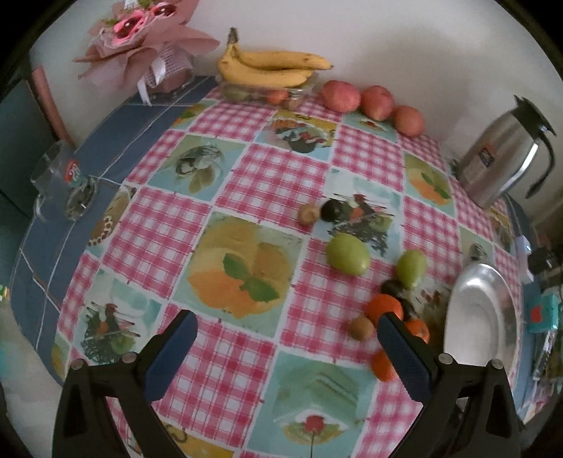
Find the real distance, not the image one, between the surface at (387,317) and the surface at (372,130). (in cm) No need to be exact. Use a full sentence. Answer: The estimated distance from the surface at (372,130) to the surface at (387,317) is 39 centimeters.
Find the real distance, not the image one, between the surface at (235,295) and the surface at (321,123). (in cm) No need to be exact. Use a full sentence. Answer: The estimated distance from the surface at (321,123) to the surface at (235,295) is 32 centimeters.
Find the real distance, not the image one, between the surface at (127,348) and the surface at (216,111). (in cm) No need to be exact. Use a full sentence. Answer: The estimated distance from the surface at (216,111) to the surface at (127,348) is 41 centimeters.
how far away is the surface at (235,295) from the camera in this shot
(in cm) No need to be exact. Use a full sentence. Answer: The distance between the lens and the surface at (235,295) is 22 centimeters.
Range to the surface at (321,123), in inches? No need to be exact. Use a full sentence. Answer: From where the picture was taken, the surface at (321,123) is about 13 inches away.
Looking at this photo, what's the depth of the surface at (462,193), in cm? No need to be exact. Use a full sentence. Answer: The surface at (462,193) lies at roughly 33 centimeters from the camera.
